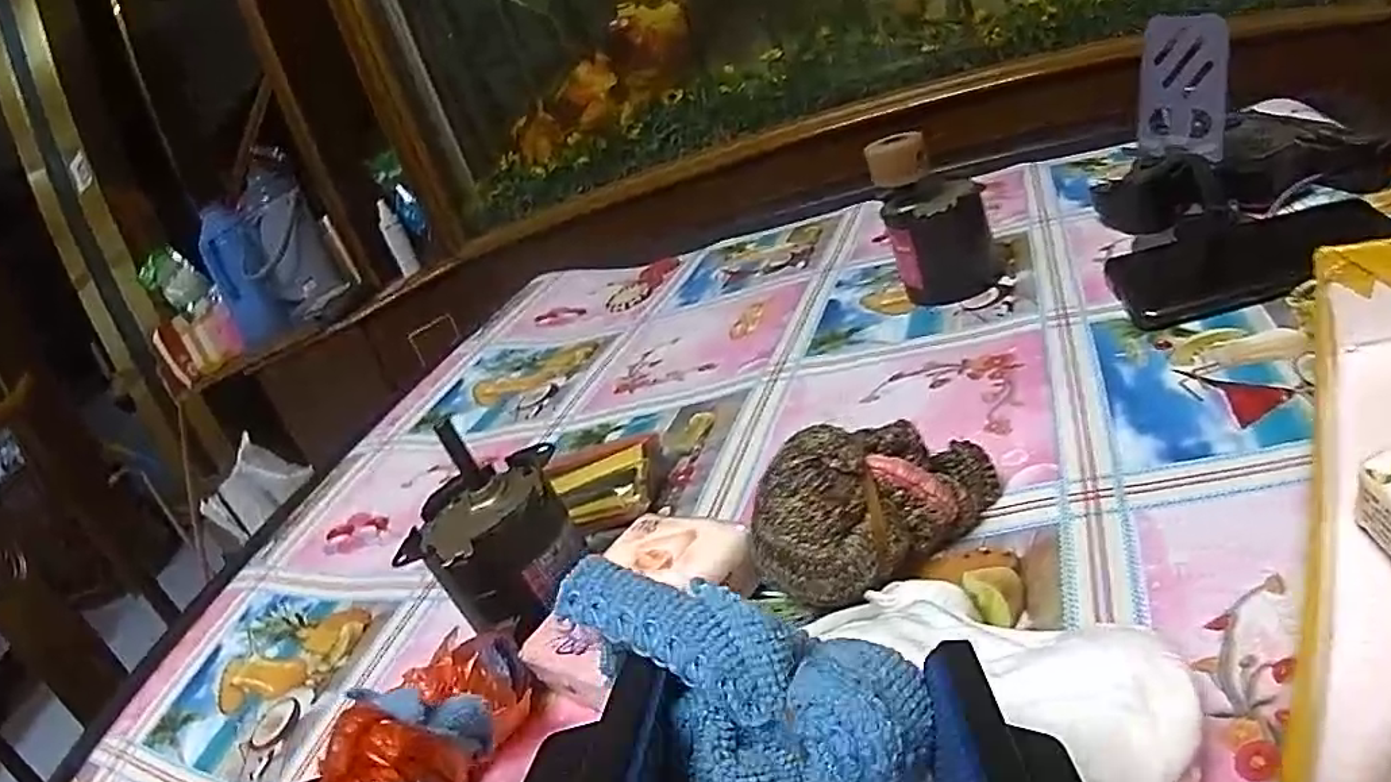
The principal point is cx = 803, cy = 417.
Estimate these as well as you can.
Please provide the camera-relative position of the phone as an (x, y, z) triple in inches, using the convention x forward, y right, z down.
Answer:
(13.7, 8.4, -3.3)
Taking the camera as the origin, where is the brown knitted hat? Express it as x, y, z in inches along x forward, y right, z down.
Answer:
(9.9, 0.9, 0.8)
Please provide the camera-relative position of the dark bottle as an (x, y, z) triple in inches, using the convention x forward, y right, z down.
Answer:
(16.8, 3.0, -4.4)
